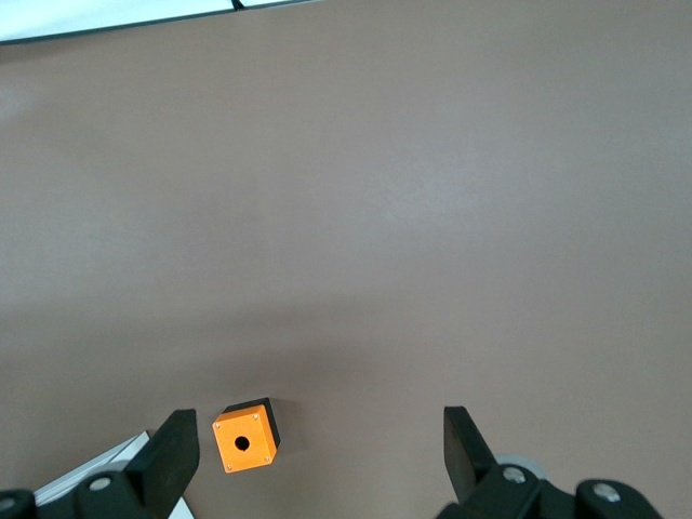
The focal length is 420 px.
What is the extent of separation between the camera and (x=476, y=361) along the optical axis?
64.3 cm

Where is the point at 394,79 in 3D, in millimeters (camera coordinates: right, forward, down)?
(69, 626, -273)

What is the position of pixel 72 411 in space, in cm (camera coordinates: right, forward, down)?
(-45.4, 68.3, 24.8)

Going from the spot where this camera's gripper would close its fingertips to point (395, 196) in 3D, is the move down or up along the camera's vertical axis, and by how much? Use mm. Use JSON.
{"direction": "up", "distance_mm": 158}

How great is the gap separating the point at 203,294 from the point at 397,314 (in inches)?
12.03

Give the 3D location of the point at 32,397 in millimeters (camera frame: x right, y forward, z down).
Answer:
(-522, 685, 225)

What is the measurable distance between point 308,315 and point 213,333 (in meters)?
0.16

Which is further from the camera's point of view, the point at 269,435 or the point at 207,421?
the point at 207,421

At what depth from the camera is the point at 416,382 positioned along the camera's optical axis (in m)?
0.65

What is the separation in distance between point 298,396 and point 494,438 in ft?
1.03

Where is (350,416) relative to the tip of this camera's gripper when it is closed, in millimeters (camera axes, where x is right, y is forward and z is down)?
(15, 495, 186)

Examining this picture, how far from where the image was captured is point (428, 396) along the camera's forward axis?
65.0 centimetres

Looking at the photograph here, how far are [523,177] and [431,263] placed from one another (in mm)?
187

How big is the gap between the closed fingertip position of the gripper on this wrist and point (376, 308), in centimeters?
48.6

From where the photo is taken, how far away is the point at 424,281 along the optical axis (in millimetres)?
641

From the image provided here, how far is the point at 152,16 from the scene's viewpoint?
2.092 feet

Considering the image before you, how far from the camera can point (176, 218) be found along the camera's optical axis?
2.153 ft

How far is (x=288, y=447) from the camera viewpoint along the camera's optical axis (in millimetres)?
667

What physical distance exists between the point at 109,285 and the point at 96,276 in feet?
0.09

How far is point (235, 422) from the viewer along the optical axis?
0.60 meters

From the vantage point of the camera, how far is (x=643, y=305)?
0.62 metres

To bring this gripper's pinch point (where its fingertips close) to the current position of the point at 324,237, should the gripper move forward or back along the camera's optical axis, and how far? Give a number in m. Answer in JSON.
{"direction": "forward", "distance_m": 0.481}
